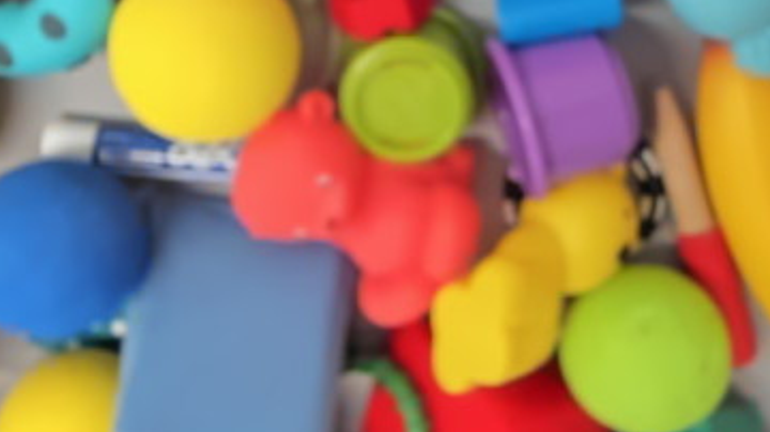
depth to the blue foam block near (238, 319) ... 38.6 centimeters.
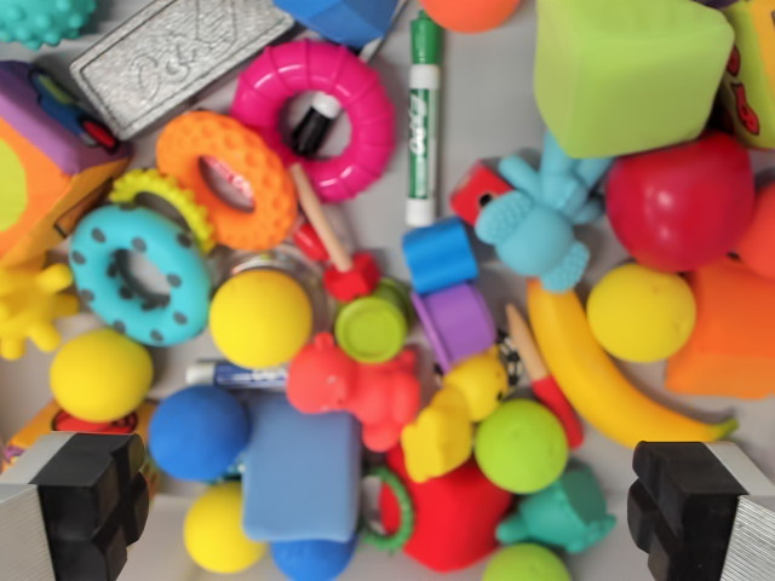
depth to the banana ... 39.9 centimeters.
